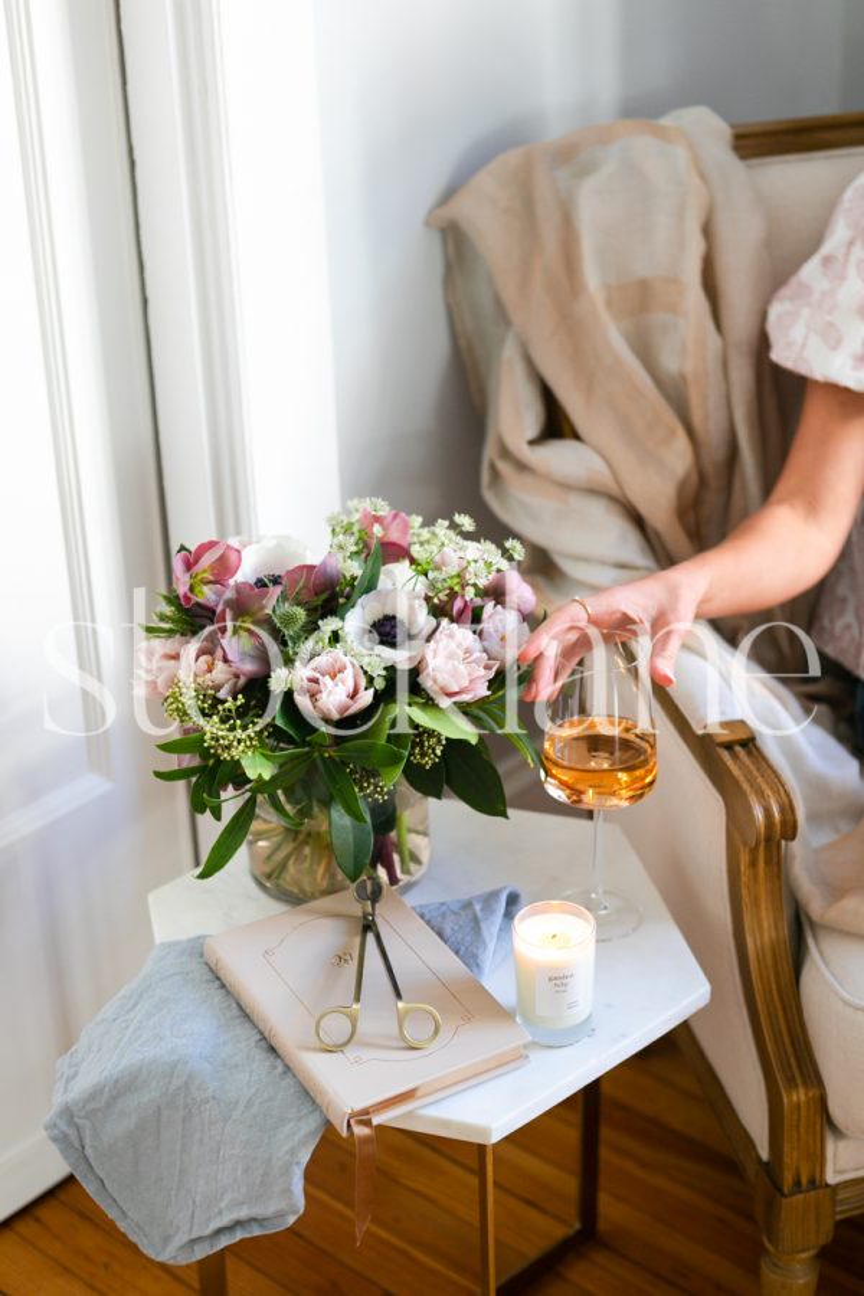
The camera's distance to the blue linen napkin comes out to 1.3 metres.
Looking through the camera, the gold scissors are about 1.3 metres away.
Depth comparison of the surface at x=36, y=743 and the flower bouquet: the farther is the surface at x=36, y=743.
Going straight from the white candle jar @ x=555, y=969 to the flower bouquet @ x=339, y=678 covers 0.2 metres.
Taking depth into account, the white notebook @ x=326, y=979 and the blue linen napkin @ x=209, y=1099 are 0.1 metres apart.
